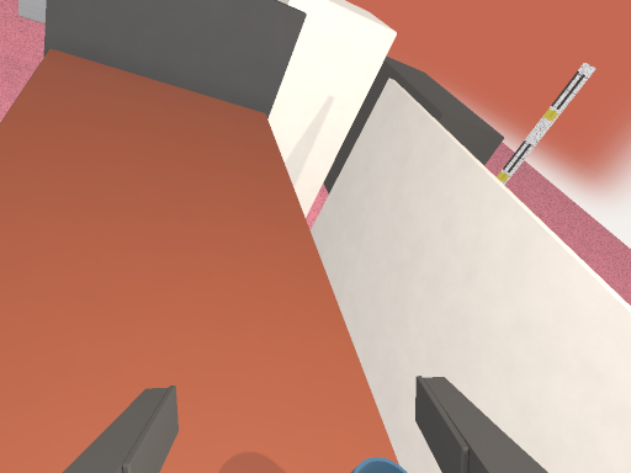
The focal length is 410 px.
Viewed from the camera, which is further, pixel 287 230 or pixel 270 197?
pixel 270 197

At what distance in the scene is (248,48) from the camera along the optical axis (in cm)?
100.9

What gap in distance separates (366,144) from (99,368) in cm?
98.3

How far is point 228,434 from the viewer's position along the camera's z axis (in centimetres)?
41.4

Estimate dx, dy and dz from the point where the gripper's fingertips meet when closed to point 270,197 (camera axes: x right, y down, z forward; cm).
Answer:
(-8.2, -12.5, 67.6)

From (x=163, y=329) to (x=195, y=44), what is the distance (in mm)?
757

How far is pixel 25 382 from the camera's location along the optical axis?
37.5cm

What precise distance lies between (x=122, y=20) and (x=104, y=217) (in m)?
0.570

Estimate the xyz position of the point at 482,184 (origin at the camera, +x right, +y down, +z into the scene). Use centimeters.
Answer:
(33.1, -10.4, 81.6)

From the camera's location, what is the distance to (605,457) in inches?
21.92

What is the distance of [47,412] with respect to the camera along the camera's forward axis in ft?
1.196

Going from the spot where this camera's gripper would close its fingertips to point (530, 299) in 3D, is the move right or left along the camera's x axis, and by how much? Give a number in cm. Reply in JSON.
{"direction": "right", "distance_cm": 36.4}

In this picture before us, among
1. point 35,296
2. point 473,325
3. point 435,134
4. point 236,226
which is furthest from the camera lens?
point 435,134

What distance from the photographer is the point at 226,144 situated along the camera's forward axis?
893 millimetres

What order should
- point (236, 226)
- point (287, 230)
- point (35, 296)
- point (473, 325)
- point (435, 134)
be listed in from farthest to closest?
1. point (435, 134)
2. point (473, 325)
3. point (287, 230)
4. point (236, 226)
5. point (35, 296)

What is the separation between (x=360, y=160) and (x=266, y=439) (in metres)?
0.948

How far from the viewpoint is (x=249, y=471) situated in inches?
15.57

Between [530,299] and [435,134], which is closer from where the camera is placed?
[530,299]

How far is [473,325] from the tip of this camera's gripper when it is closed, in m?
0.737

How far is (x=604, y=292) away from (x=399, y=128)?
25.56 inches

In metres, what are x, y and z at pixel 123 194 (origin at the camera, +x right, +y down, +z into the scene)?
(-0.294, -0.065, 0.631)

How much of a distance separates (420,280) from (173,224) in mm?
560

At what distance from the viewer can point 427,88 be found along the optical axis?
1.908 meters

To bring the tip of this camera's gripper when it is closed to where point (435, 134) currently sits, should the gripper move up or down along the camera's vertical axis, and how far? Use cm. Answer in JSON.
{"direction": "up", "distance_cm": 28.7}

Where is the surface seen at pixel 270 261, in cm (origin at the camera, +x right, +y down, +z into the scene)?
(-7.1, 4.0, 65.0)

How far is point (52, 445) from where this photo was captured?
347 millimetres

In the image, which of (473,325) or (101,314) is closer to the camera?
(101,314)
